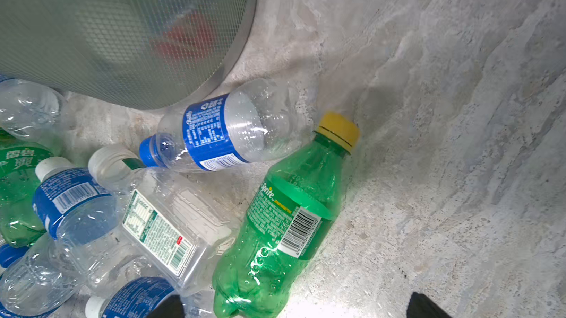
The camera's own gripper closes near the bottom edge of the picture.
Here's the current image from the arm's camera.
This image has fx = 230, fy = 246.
Give me the side offset to the green-and-white label at 154,231, measured from the fingertips. (in inches) Format: JSON Count right as positive. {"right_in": -4.2}
Along the gripper's pointing direction, how far is the fingertip plane from the green bottle at 296,204? (in inches) Format: JSON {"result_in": 2.6}
Determine the left-right offset of the blue-capped bottle at 247,126 from the fingertips. (in inches) Format: JSON Count right as positive. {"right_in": -1.2}
How much should the hand move in the plane normal to the approach direction to point right at the yellow cap at 337,127? (in inches) Format: JSON Count right and down as positive. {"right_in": 1.3, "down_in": -1.6}
depth from camera for the green-and-white label at 154,231
(in inches) Format: JSON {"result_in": 7.1}
How far is it, along the gripper's heading, from the fingertips to the blue-capped bottle at 247,126? (in inches) Format: JSON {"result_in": 4.0}
In the wrist-mounted camera's picture, how far above or below the tool's aim does the blue-capped bottle at 247,126 appear? (in inches) Format: JSON Count down as positive. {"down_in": -1.6}
How far does the TCP still need to travel forward to reach the level of the yellow cap at 337,127? (in inches) Format: JSON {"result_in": 3.8}
